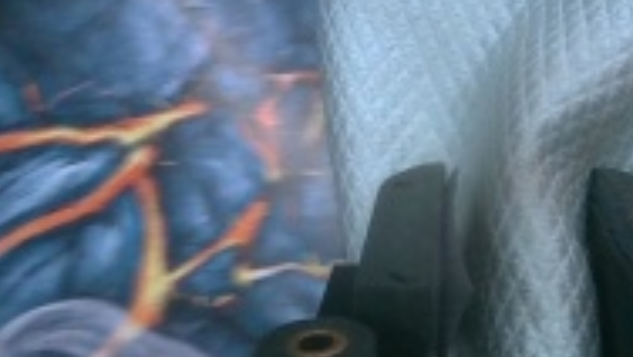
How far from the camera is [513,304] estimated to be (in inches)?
3.14

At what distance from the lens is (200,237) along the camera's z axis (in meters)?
0.125

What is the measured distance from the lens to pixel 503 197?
0.082 metres

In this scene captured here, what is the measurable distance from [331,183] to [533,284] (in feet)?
0.171

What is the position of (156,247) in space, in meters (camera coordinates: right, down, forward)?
(-0.025, 0.011, 0.125)

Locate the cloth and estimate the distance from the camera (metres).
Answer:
(530,79), 0.086 metres

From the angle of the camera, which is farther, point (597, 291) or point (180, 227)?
point (180, 227)

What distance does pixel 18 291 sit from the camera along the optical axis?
0.412 feet

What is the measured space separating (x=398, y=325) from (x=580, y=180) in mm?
32

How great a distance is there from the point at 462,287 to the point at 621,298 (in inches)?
0.73

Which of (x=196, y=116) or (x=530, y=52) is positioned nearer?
(x=530, y=52)

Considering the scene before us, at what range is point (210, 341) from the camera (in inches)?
4.64

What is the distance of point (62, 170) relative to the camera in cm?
13.3

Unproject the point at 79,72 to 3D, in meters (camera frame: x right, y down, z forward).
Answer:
(-0.042, -0.019, 0.141)

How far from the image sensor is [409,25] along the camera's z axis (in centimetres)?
10.0

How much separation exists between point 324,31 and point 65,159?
0.174 ft

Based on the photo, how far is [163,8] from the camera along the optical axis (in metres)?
0.145

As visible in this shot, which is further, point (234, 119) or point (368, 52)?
point (234, 119)
